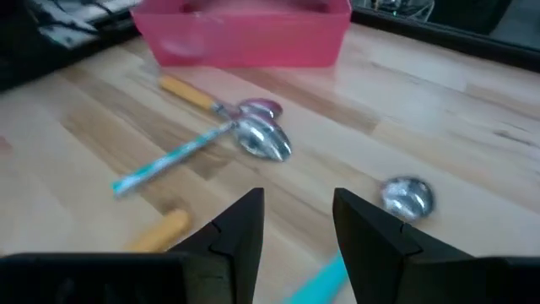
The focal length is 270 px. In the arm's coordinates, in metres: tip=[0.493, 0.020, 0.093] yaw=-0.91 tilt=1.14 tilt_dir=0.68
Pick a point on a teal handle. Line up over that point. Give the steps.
Teal handle: pixel (329, 282)
Spot straight below the gripper: (298, 283)
Error right in the picture ≈ 0.018 m
Error up in the picture ≈ -0.003 m
Picture right, in the arm's axes = (cos(yaw), sin(yaw)) = (cos(-0.91), sin(-0.91)) = (0.614, -0.790)
Picture up, in the arm's axes = (-sin(yaw), cos(yaw)) = (0.790, 0.614)
Move = error right * picture right + error up * picture up = 0.018 * (0.614, -0.790) + (-0.003) * (0.790, 0.614) = (0.009, -0.016) m
New position = tip + move = (0.493, 0.020) + (0.009, -0.016) = (0.502, 0.004) m
Length of the move = sqrt(0.009^2 + (-0.016)^2) = 0.018 m
Lined up before the move (within 0.02 m)? 0.018 < 0.02, so yes
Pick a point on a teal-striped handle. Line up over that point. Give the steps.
Teal-striped handle: pixel (148, 170)
Spot straight below the gripper: (298, 283)
Error right in the picture ≈ -0.117 m
Error up in the picture ≈ 0.084 m
Picture right, in the arm's axes = (cos(yaw), sin(yaw)) = (cos(-0.91), sin(-0.91)) = (0.614, -0.790)
Picture up, in the arm's axes = (-sin(yaw), cos(yaw)) = (0.790, 0.614)
Move = error right * picture right + error up * picture up = -0.117 * (0.614, -0.790) + 0.084 * (0.790, 0.614) = (-0.005, 0.144) m
New position = tip + move = (0.493, 0.020) + (-0.005, 0.144) = (0.488, 0.164) m
Length of the move = sqrt((-0.005)^2 + 0.144^2) = 0.144 m
Lined up before the move (within 0.02 m)? 0.144 >= 0.02, so no
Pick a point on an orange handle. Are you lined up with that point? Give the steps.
Orange handle: pixel (177, 87)
Spot straight below the gripper: (298, 283)
Error right in the picture ≈ -0.124 m
Error up in the picture ≈ 0.205 m
Picture right, in the arm's axes = (cos(yaw), sin(yaw)) = (cos(-0.91), sin(-0.91)) = (0.614, -0.790)
Picture up, in the arm's axes = (-sin(yaw), cos(yaw)) = (0.790, 0.614)
Move = error right * picture right + error up * picture up = -0.124 * (0.614, -0.790) + 0.205 * (0.790, 0.614) = (0.086, 0.224) m
New position = tip + move = (0.493, 0.020) + (0.086, 0.224) = (0.579, 0.244) m
Length of the move = sqrt(0.086^2 + 0.224^2) = 0.240 m
Lined up (within 0.02 m)? 0.240 >= 0.02, so no
